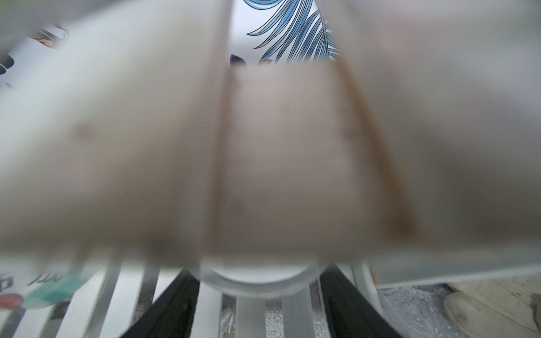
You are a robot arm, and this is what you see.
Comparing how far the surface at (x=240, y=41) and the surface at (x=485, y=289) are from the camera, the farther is the surface at (x=240, y=41).
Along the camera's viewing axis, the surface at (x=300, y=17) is 33.8 cm out.
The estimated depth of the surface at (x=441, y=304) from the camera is 22.9 cm.
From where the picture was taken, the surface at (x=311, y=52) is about 38.4 cm away.
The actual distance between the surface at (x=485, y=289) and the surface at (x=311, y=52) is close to 41.8 cm.
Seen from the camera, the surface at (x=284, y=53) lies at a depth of 38.3 cm.
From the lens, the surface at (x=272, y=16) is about 33.4 cm away.
